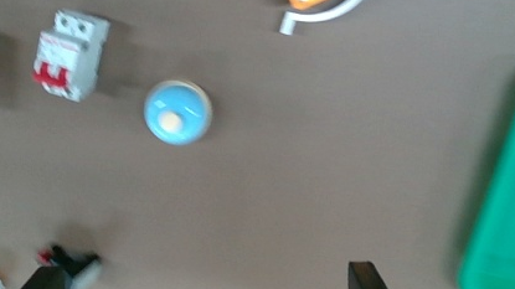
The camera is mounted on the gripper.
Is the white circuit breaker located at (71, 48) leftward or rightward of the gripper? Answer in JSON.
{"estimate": "left"}
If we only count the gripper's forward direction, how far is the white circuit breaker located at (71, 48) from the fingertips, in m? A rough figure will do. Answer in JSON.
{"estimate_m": 0.27}
